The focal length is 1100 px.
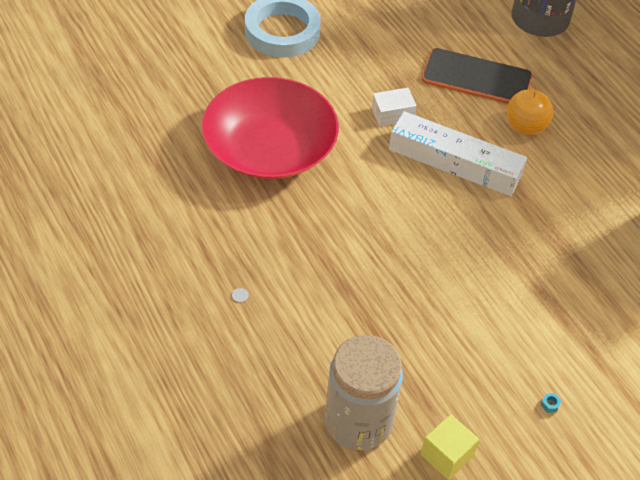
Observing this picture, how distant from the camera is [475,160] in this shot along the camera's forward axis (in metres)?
1.415

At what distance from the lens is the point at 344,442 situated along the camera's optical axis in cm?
118.4

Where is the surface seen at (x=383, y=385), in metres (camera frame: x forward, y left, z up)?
(1.104, -0.064, -0.146)

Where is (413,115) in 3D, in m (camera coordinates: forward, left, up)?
(1.459, -0.124, 0.165)

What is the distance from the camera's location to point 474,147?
1429 mm

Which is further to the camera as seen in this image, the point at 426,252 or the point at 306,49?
the point at 306,49

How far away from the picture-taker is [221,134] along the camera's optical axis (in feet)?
4.758

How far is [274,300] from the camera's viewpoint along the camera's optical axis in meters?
1.311

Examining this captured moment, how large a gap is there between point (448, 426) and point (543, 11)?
0.693m

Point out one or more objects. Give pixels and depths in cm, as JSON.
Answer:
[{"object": "jar", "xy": [363, 392], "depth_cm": 109.9}, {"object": "box", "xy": [457, 153], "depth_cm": 142.1}]

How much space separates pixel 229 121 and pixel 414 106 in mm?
249

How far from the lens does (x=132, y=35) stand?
1.582m

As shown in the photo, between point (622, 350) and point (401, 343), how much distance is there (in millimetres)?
259

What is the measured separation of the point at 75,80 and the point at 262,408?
1.883ft

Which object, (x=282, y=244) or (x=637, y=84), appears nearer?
(x=282, y=244)

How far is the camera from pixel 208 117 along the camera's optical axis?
56.64 inches

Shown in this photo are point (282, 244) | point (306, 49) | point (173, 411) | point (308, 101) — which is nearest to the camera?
point (173, 411)

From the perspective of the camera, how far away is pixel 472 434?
1.168 meters
